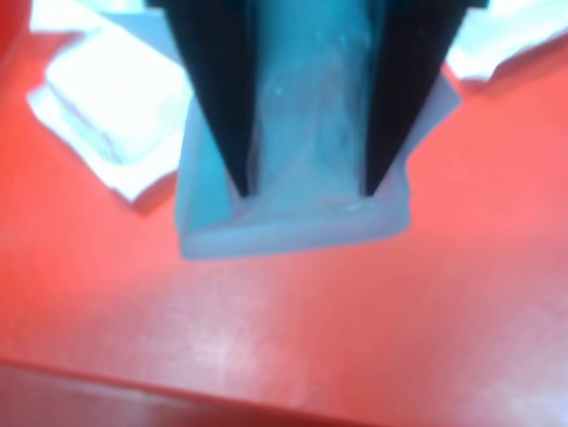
Input: Along the camera's depth axis, how much farther is the surface at <85, 53> than the surface at <547, 290>?
Output: 4.9 cm.
Input: How far from the camera would you say the surface at <555, 236> is?
Output: 21.8 cm.
Input: Depth of the surface at <393, 396> from the viewer?
Output: 19.7 cm.
Input: Say the depth of the surface at <32, 200>.
Output: 25.2 cm.
